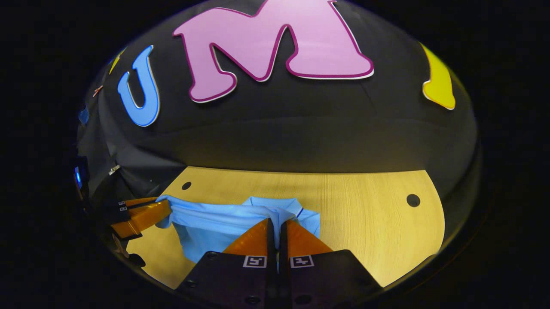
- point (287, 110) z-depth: 24.8 cm
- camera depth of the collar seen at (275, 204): 36.6 cm
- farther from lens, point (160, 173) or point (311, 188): point (160, 173)
